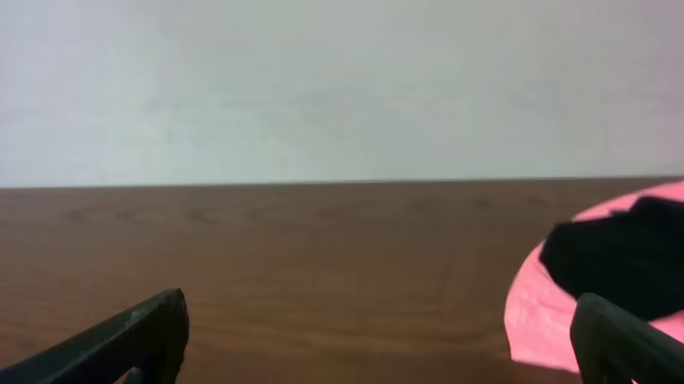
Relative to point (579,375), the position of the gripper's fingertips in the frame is higher.
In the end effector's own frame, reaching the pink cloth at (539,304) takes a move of 14.9 cm right, 18.6 cm down and 21.3 cm forward.
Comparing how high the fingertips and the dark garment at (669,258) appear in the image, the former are lower.
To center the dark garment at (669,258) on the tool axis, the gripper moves 29.4 cm right and 16.5 cm down.
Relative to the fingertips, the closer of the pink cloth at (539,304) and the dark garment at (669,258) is the pink cloth.
